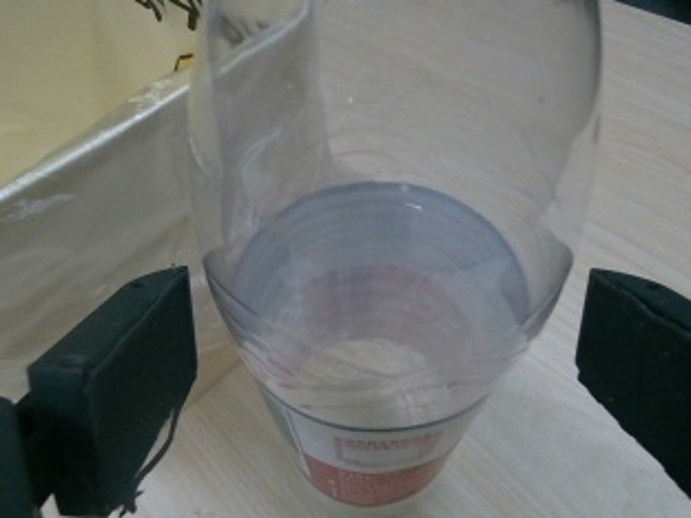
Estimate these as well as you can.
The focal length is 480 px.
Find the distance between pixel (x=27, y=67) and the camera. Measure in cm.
22.5 cm
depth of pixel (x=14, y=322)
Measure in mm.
119 mm
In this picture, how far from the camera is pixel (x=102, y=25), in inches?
9.3 in
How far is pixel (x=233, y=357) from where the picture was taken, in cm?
22.4 cm
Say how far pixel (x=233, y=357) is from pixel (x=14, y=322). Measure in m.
0.113 m
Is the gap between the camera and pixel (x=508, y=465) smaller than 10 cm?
no
